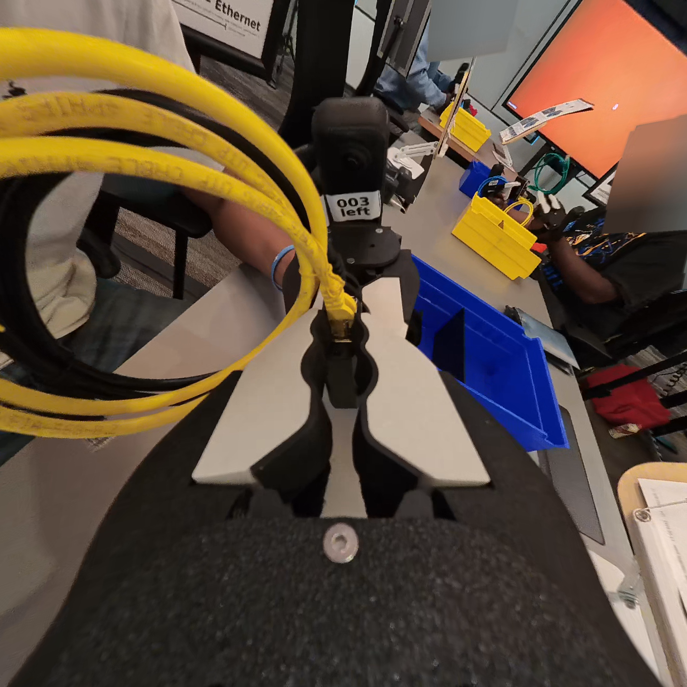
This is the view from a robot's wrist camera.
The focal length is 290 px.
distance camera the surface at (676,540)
about 0.285 m

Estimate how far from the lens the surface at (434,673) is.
about 0.037 m

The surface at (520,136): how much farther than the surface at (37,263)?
about 1.487 m

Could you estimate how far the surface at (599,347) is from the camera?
about 1.138 m

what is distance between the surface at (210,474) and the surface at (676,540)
about 0.452 m

